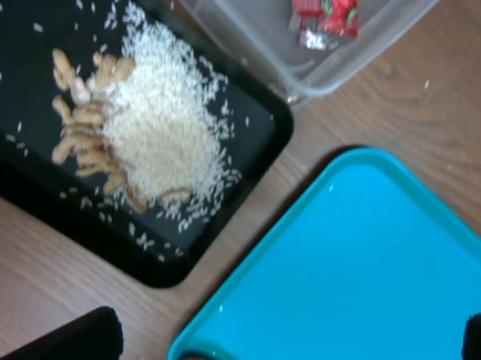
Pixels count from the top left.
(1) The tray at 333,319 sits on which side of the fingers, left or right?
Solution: Right
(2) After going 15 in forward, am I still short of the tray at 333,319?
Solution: No
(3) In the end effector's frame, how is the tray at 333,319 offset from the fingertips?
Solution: Right by 1.6 in / down by 7.7 in / forward by 7.9 in
